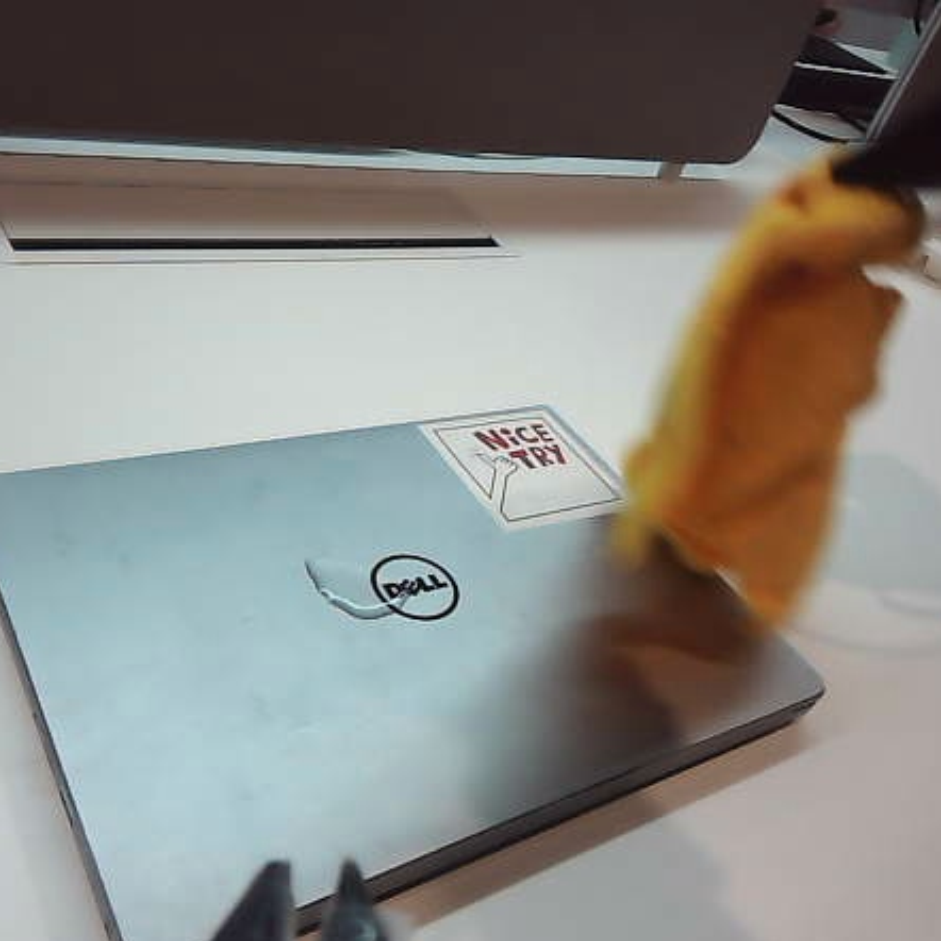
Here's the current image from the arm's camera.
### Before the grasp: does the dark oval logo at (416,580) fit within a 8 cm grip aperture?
yes

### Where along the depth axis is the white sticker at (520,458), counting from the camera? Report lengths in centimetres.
Approximately 52.0 cm.

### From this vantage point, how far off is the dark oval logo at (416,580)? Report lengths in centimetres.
It's about 42.5 cm away.

